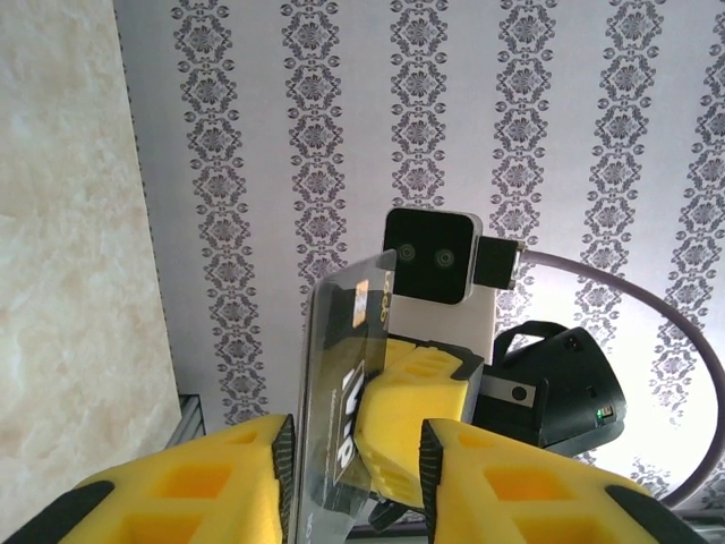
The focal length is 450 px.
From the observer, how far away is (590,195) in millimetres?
618

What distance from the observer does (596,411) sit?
23.8cm

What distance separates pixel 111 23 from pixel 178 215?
23.5 cm

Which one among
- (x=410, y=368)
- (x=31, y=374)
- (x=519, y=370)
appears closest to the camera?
(x=410, y=368)

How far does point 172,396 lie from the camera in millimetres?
591

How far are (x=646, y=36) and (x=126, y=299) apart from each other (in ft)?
2.31

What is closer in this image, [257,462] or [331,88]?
[257,462]

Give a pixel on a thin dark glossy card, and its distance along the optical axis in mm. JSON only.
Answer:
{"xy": [337, 397], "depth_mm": 105}

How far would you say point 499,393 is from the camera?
0.633 feet

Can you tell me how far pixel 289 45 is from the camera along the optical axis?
1.824ft

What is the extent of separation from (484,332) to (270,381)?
0.53 metres

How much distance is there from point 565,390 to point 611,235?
1.592 feet

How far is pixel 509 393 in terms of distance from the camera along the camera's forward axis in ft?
0.63

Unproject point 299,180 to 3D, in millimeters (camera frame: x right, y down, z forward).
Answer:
(-75, -128, 603)

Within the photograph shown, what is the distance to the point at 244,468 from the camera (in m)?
0.07

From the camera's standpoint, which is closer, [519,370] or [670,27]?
[519,370]

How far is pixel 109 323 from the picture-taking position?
17.35 inches

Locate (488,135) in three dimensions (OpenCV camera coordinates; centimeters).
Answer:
(17.8, -18.7, 59.2)
